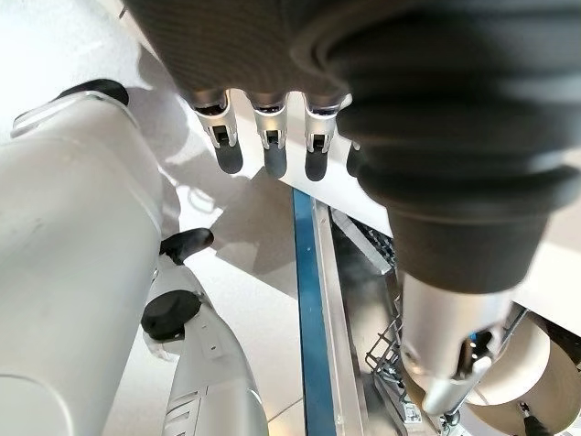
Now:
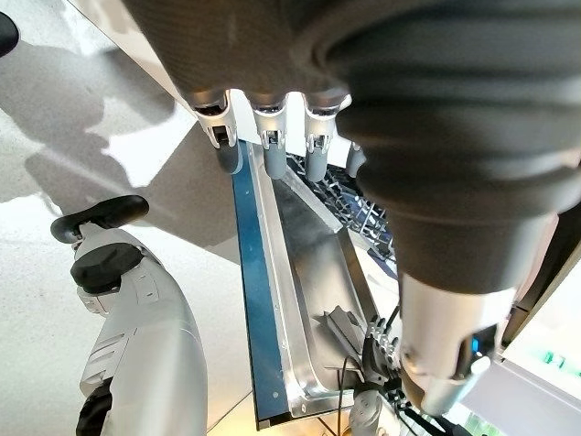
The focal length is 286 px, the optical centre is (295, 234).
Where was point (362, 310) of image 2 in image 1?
hidden
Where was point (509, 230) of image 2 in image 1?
on the gripper
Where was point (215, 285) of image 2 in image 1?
[263, 309]
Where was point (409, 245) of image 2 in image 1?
on the gripper
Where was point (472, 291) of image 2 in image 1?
on the gripper
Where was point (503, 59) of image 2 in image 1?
on the gripper
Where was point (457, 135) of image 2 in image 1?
on the gripper
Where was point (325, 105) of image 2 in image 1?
on the gripper
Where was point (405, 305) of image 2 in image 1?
on the gripper
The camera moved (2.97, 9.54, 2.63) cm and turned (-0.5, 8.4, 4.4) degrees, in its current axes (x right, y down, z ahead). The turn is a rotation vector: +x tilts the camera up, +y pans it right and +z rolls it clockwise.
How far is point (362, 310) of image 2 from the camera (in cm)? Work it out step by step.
In image 1: hidden, so can't triangulate
Depth ≈ 67.6 cm
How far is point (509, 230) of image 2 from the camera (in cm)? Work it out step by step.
In image 1: it moves with the camera, so can't triangulate
Depth ≈ 5.7 cm
